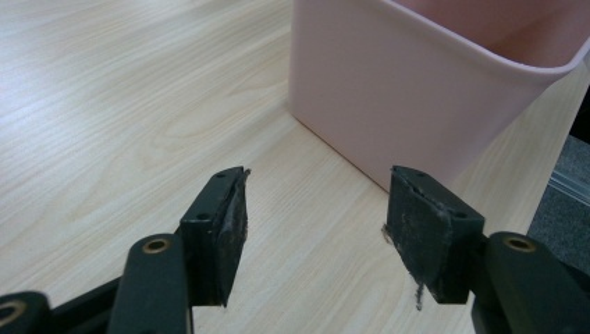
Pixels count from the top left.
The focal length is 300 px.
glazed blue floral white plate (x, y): glazed blue floral white plate not found
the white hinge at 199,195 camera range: not in frame
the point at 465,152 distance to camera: 17.1 cm
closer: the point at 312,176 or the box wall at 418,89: the box wall at 418,89
